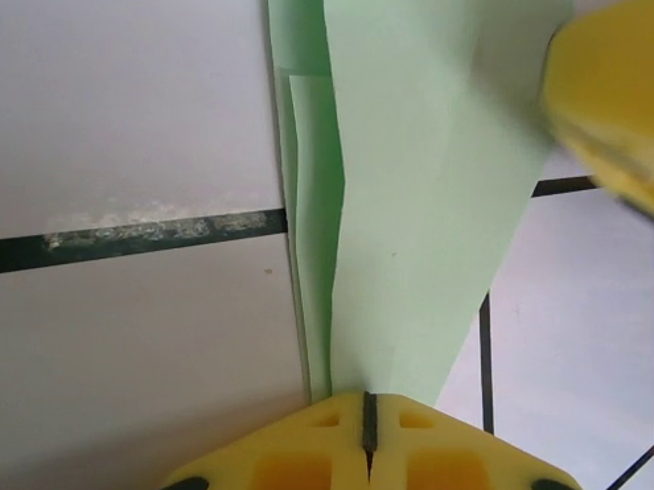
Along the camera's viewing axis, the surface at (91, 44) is 6.7 centimetres out.
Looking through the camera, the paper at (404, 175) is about 10.1 centimetres away.
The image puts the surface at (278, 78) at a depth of 8.3 centimetres.
